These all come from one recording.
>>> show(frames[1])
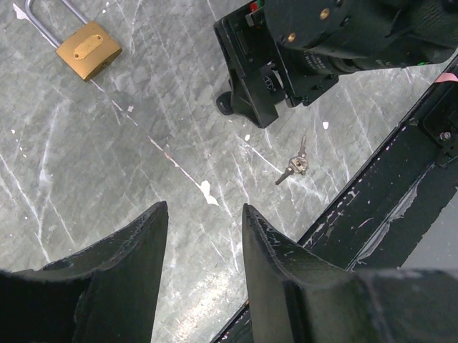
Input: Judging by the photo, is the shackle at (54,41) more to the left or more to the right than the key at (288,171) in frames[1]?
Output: left
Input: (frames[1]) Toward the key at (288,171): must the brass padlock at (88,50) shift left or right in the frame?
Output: right
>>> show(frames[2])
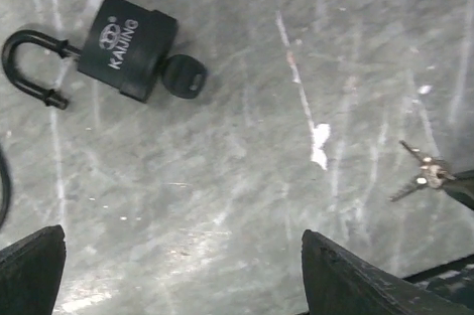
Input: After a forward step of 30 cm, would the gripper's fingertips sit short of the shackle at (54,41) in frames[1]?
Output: no
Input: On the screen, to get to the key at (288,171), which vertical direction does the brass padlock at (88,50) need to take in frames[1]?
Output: down
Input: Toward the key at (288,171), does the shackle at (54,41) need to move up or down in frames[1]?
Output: down
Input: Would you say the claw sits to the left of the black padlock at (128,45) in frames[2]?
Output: no
